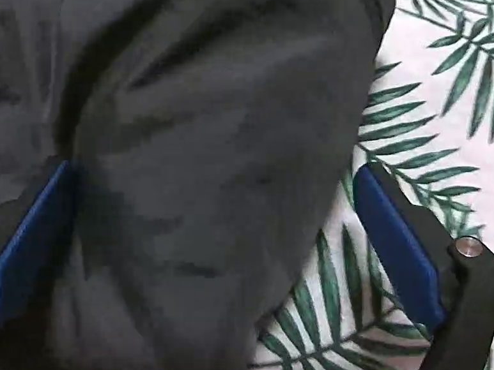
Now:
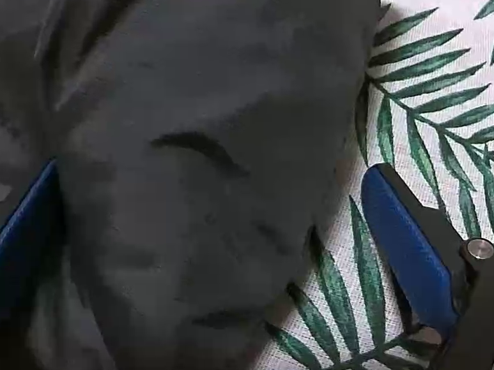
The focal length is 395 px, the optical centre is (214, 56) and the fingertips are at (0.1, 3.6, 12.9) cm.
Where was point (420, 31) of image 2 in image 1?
[383, 83]
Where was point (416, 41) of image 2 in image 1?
[378, 91]
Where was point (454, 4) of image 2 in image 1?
[415, 59]
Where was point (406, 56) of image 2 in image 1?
[369, 104]
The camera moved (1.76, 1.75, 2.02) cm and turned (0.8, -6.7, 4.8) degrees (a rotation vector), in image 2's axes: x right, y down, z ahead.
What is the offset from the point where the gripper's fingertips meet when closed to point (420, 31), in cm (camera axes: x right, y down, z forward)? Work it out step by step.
Match in image 1: (383, 83)
Lens distortion: too large to triangulate
Depth ≈ 14.3 cm
Right of the camera ≈ 8.3 cm
Down from the camera ≈ -1.0 cm
From the fingertips = (right, down, depth) − fingertips = (8.3, -1.0, 14.3) − (0.1, 3.6, 12.9) = (8.2, -4.6, 1.4) cm
If I closed now, would that point be between the fingertips? no
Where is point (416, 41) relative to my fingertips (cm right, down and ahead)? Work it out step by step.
Match in image 1: (378, 91)
Lens distortion: too large to triangulate
Depth ≈ 14.0 cm
Right of the camera ≈ 7.9 cm
Down from the camera ≈ -0.6 cm
From the fingertips = (right, down, depth) − fingertips = (7.9, -0.6, 14.0) − (0.1, 3.6, 12.9) = (7.8, -4.2, 1.1) cm
If I closed now, would that point be between the fingertips? no
